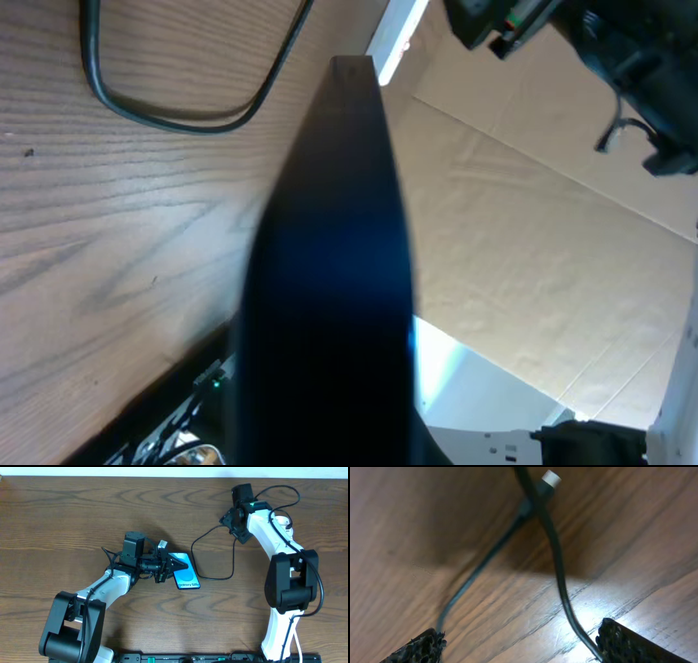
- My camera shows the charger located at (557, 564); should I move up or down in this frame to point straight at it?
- That's a move up.
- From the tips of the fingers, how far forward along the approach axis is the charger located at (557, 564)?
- Estimated 5.2 cm.
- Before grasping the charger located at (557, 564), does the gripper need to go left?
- No.
